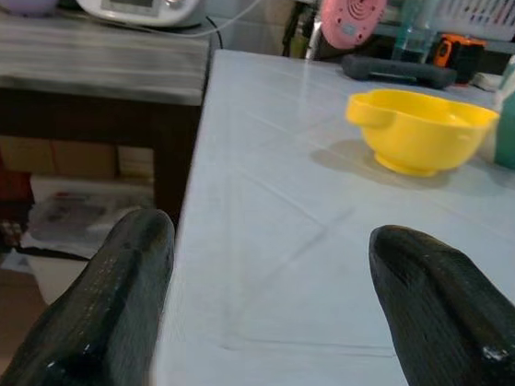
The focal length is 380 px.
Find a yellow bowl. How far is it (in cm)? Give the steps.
Position in the image: (420, 134)
Endpoints: (347, 119), (477, 147)
Span in the image = √((477 − 347)² + (147 − 119)²) = 133 px
True span ≈ 10.9 cm
Depth = focal length × true span / span in the image = 380 × 10.9 / 133 = 31.1 cm
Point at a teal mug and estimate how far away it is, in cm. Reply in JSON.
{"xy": [514, 146], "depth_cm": 36.8}
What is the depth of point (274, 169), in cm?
32.4
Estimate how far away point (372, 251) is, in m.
0.104
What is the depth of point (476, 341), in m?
0.060
